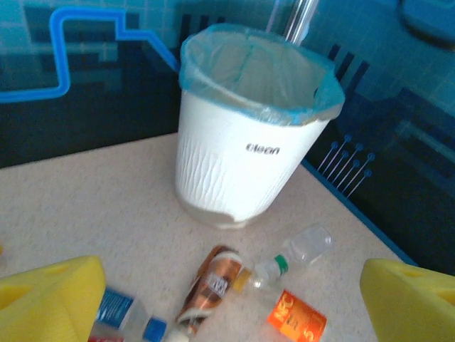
Prompt: is the brown bottle on the right or left of the robot hand in this shot?
Response: left

Prompt: Considering only the vertical axis of the image, is the brown bottle down or up from the bin at [234, 164]?
Response: down

